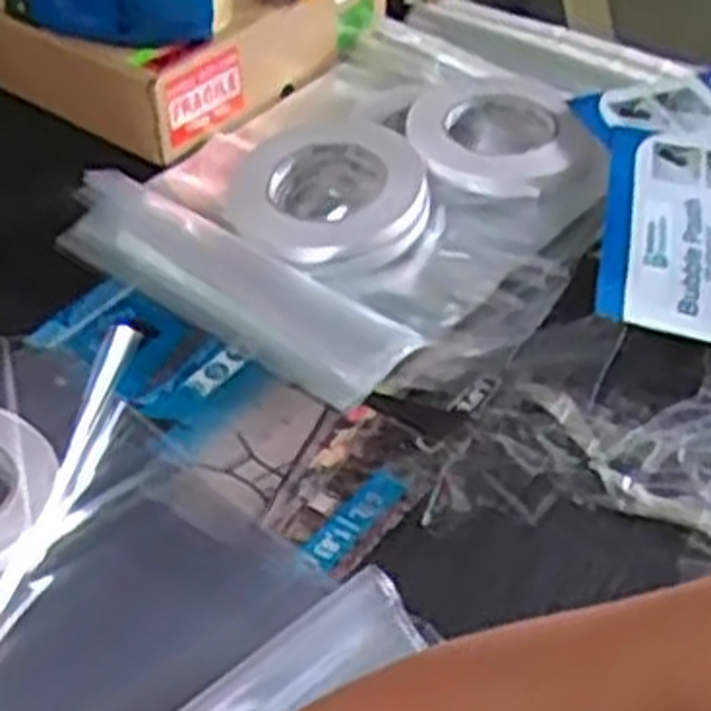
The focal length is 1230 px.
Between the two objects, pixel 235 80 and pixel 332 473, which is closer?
pixel 332 473

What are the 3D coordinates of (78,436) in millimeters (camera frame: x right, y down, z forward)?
(-160, 47, 708)

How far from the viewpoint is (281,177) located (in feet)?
2.77

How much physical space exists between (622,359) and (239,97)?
371mm

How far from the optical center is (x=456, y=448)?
0.71 meters

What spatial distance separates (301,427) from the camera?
71.0cm

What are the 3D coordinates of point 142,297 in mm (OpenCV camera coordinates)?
(-137, -37, 790)

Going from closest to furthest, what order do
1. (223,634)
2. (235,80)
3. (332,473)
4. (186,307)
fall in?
(223,634), (332,473), (186,307), (235,80)

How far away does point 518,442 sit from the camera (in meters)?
0.71

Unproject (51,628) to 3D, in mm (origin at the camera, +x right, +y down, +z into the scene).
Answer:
(-155, 139, 616)

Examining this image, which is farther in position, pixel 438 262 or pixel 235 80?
pixel 235 80

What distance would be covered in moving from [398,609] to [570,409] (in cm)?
18.6

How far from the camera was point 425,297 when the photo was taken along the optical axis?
808 millimetres

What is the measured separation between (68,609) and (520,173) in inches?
16.96

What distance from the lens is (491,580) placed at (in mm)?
646

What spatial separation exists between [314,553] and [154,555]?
0.09 meters

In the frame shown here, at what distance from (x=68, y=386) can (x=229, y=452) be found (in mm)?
110

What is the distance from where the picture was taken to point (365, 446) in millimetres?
702

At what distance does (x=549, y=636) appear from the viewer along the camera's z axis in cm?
35.0

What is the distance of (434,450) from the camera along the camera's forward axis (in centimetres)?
70.4

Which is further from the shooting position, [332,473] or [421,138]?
[421,138]

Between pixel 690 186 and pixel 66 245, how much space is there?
1.383 ft

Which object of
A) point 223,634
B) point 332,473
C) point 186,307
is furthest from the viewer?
point 186,307
